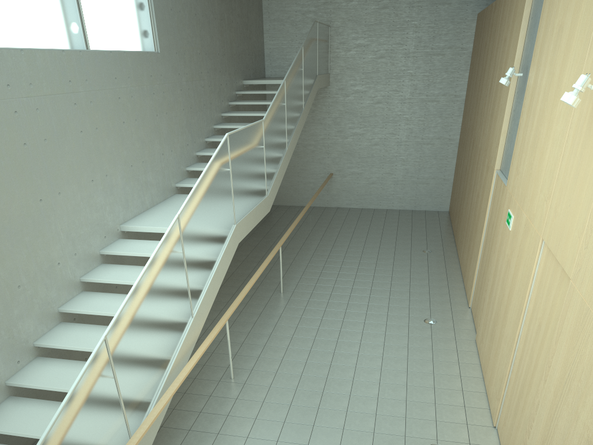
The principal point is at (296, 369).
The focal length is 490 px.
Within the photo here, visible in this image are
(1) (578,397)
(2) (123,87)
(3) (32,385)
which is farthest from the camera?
(2) (123,87)

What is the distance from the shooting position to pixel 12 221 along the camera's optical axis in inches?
180

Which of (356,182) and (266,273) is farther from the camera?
(356,182)

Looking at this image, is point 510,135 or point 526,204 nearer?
point 526,204

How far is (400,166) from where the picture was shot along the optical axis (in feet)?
40.3

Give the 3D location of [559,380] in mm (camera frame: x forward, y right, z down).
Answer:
(3371, 1804, 72)

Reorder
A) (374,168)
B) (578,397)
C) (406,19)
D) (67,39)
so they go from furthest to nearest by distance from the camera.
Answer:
(374,168)
(406,19)
(67,39)
(578,397)

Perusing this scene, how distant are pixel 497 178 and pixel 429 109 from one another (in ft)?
20.2

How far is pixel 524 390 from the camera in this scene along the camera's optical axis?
4.31m

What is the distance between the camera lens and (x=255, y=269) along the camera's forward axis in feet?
30.5

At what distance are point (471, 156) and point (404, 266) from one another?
2.36 meters

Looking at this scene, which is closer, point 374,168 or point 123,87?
point 123,87

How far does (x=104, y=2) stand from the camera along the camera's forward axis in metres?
5.64

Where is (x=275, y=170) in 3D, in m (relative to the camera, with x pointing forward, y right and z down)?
(7.63, -0.33, -3.09)

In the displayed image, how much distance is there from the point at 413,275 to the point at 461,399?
3.86 metres

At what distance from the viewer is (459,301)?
7.93 metres

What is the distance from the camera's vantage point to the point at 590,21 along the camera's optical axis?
3451 mm

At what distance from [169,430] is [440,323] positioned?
4.26 m

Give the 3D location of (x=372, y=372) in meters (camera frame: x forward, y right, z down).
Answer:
(6.19, 0.95, 0.03)

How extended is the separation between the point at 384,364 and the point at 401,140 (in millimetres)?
7993

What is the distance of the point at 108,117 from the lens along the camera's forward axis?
5849 millimetres

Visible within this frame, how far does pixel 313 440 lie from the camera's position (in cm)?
509

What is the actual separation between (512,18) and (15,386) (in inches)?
293
